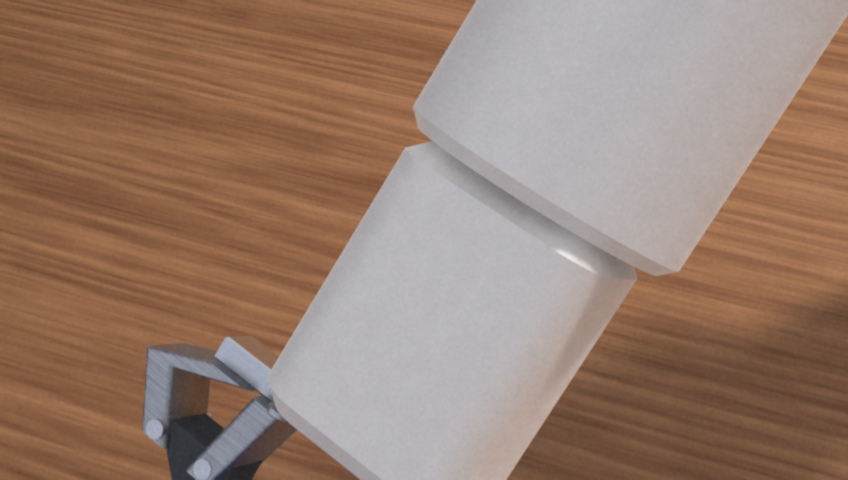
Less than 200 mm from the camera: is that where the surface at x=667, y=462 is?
No.
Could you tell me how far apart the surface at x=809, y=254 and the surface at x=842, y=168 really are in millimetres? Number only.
59
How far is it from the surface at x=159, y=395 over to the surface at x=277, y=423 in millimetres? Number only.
30
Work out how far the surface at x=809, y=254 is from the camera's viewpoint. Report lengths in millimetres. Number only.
469
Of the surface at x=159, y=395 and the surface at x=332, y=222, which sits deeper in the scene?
surface at x=332, y=222
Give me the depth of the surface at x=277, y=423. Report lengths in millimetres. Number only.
247
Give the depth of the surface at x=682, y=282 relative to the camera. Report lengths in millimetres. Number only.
459
